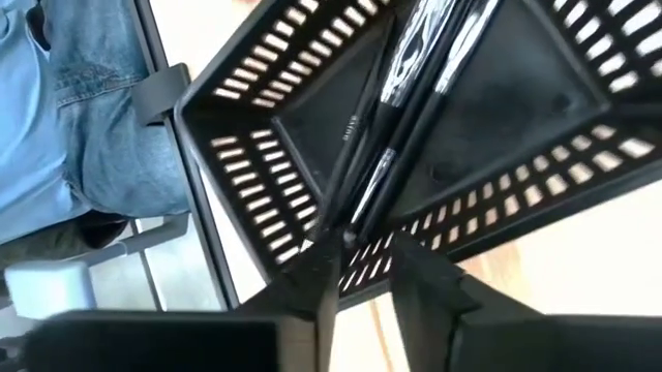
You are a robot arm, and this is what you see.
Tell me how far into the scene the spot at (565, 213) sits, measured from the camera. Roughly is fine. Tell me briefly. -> Close to 9 centimeters.
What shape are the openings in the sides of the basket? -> Small rounded rectangles
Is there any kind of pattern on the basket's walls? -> Yes, its walls have neat rows of cut-out slots that let the light surface behind show through.
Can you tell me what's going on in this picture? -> A dark gripper is positioned at a black plastic basket holding several slim black and silver brush-like tools, with someone in blue denim visible off to the left.
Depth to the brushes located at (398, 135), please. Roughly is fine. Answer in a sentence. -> It's about 15 centimeters away.
